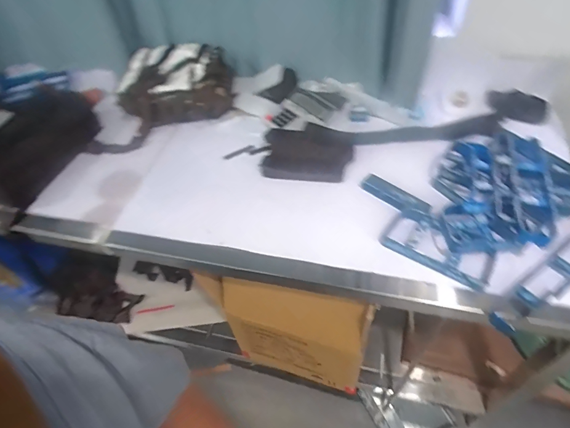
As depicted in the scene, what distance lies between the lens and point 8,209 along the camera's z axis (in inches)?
40.14

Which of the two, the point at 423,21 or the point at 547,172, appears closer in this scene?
the point at 547,172

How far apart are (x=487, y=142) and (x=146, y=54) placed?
1092mm

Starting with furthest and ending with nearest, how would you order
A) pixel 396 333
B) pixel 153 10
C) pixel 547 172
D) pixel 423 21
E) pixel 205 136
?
pixel 153 10 → pixel 396 333 → pixel 205 136 → pixel 423 21 → pixel 547 172

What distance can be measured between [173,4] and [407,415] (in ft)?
5.645

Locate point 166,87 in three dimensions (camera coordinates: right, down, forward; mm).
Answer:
(-356, -380, 1130)

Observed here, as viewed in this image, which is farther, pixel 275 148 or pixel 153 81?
pixel 153 81

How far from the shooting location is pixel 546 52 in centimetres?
106.1

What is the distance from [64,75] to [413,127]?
1383 millimetres

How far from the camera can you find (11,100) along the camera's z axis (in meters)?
1.331

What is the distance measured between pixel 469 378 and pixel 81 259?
1.417m

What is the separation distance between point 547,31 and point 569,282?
2.378 feet

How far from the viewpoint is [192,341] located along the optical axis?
1.403 meters

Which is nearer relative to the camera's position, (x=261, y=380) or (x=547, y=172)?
(x=547, y=172)

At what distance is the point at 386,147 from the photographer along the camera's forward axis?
0.997 metres

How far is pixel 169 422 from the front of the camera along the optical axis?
31.1 centimetres

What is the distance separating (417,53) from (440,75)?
104 millimetres

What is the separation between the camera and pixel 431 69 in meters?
1.068

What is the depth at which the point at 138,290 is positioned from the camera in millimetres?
1500

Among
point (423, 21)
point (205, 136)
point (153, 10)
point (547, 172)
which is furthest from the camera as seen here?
point (153, 10)

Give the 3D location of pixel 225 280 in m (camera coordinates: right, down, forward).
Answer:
(-0.153, 0.171, 0.972)

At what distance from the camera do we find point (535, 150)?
84.6 cm

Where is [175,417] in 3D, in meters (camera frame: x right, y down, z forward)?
(-0.091, 0.169, 0.314)
